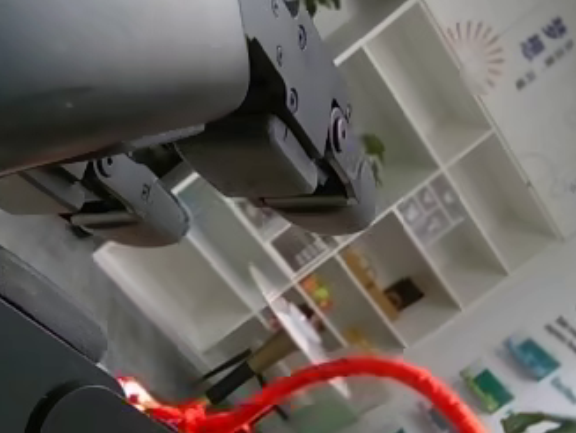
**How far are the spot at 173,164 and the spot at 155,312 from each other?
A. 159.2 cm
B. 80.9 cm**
B

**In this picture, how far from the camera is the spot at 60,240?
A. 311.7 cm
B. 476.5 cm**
A

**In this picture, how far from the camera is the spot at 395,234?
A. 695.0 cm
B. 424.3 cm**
B

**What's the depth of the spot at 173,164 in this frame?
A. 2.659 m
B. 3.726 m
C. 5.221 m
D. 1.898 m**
B

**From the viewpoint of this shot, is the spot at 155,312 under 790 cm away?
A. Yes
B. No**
A

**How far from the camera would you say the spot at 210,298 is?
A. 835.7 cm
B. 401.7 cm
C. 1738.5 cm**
B

